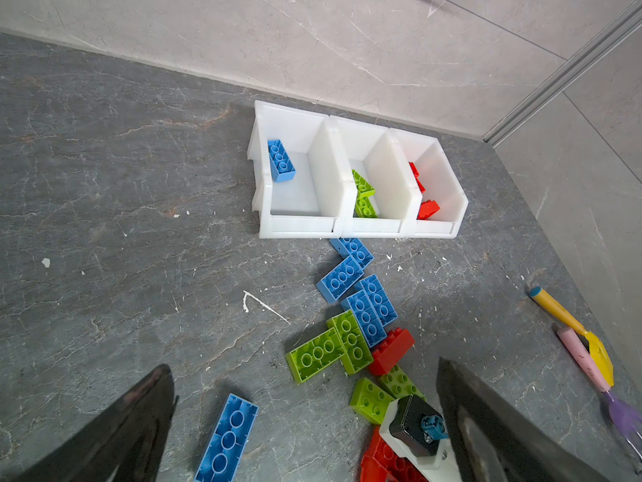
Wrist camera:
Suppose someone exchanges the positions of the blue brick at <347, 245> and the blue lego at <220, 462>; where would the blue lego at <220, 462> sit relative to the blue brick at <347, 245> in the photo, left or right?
right

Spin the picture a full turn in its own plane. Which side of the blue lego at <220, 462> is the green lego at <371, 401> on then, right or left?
right

